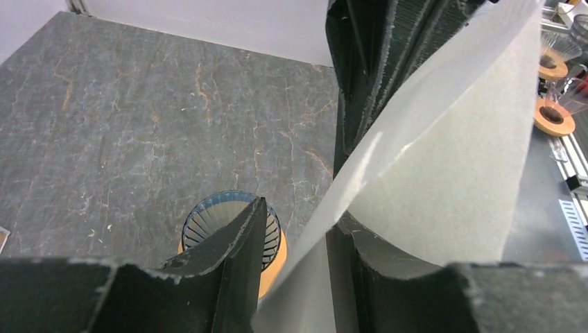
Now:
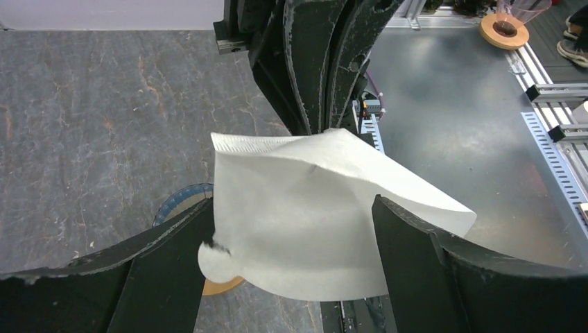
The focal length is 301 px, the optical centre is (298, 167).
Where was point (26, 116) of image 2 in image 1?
[84, 93]
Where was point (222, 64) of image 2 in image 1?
[273, 87]
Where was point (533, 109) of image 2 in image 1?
[572, 199]
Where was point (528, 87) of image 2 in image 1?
[568, 175]
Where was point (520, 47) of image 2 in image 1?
[564, 136]
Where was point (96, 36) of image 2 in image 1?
[165, 37]
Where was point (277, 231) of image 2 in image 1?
moved
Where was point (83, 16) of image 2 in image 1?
[159, 19]
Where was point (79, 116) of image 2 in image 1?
[131, 103]
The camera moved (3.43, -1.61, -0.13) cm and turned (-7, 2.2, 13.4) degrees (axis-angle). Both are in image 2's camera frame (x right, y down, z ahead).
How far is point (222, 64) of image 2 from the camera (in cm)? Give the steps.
Match in image 1: (273, 87)
Lens distortion: small
With the camera's turn undone = (273, 87) rotated by (7, -2.2, -13.4) degrees = (237, 56)
Disparity in x = 237 - 222 = 15 px
Pixels from centre = 237 - 298 = -61 px
Depth = (focal length × move right - pixels from centre × move ahead) / disparity = (301 × 3.43 - (-61) × (-0.13)) / 15 = (1032.43 - 7.93) / 15 = 1024.5 / 15 = 68.3 cm
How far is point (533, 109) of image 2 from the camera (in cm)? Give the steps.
Match in image 1: (572, 199)
Lens distortion: small
With the camera's turn undone = (572, 199) rotated by (7, -2.2, -13.4) degrees = (549, 101)
Disparity in x = 549 - 533 = 16 px
Pixels from centre = 549 - 298 = 251 px
Depth = (focal length × move right - pixels from centre × move ahead) / disparity = (301 × 3.43 - 251 × (-0.13)) / 16 = (1032.43 - (-32.63)) / 16 = 1065.06 / 16 = 66.6 cm
